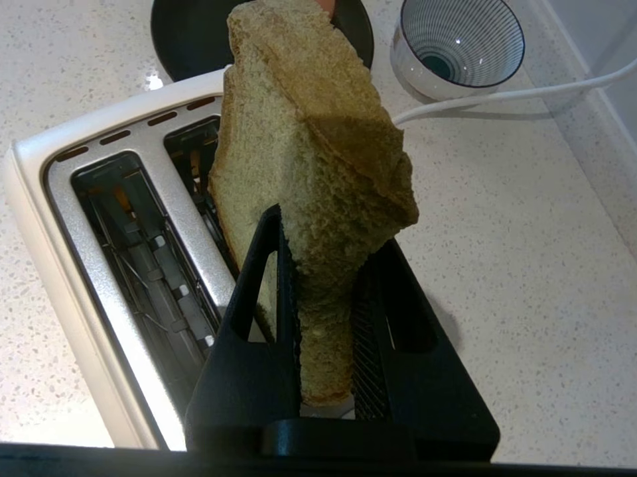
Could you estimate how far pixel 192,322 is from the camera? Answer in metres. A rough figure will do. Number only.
0.15

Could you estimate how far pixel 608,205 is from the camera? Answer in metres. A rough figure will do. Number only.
0.44

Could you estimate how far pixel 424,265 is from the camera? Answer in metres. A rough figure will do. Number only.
0.39

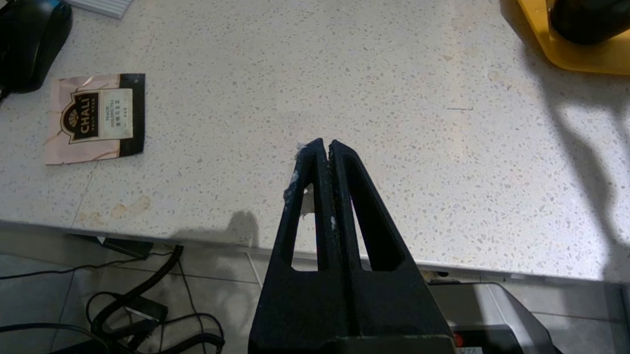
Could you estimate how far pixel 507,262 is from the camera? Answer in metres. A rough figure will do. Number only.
0.34

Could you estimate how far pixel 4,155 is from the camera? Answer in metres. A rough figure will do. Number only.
0.34

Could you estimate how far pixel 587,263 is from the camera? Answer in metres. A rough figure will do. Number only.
0.34

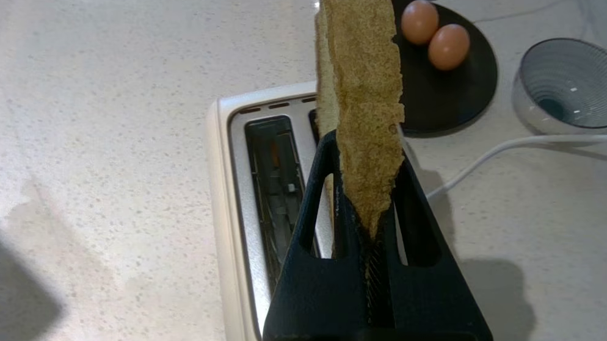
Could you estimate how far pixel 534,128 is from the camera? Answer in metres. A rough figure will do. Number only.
0.43

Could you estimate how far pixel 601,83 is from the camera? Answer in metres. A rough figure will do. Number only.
0.38

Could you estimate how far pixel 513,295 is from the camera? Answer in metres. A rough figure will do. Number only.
0.36

